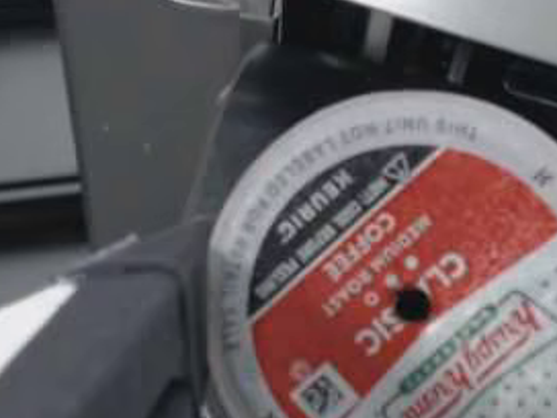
I need to know: is point (355, 230) over 8 centimetres from the camera?
Yes.
What is the depth value of point (87, 64)? Measure in centimetres. Roughly is fine. Spell it out.
Thirty-one centimetres.
What distance separates point (388, 29) from the camera? Measure in centimetres. Roughly is fine. Spell it out.
Twenty-two centimetres.
